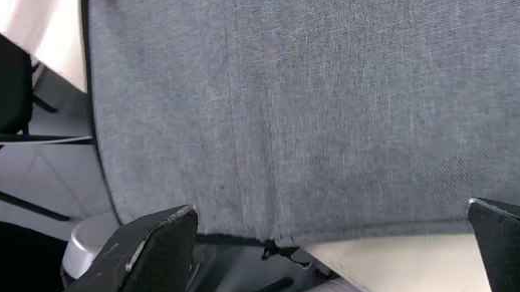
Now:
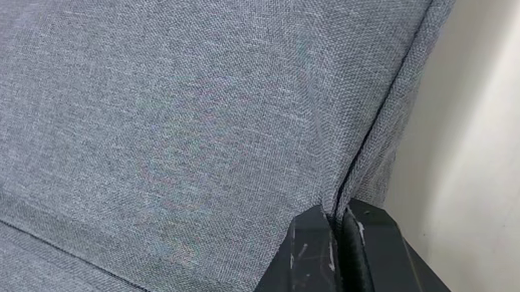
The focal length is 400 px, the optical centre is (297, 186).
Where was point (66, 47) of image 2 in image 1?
out of view
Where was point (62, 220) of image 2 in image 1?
out of view
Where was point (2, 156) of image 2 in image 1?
out of view
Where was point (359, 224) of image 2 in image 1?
on the gripper
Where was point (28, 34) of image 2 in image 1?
out of view
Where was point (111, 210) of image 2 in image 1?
out of view
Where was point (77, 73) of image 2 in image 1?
out of view
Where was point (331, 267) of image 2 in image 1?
on the gripper
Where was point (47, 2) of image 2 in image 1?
out of view
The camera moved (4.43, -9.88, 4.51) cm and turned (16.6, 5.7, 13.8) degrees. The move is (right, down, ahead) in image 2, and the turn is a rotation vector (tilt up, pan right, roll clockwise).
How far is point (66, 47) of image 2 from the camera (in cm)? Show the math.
In image 1: out of view, so can't triangulate
Estimated depth ≈ 13.5 cm
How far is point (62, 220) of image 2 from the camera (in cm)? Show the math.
In image 1: out of view, so can't triangulate
Estimated depth ≈ 12.5 cm
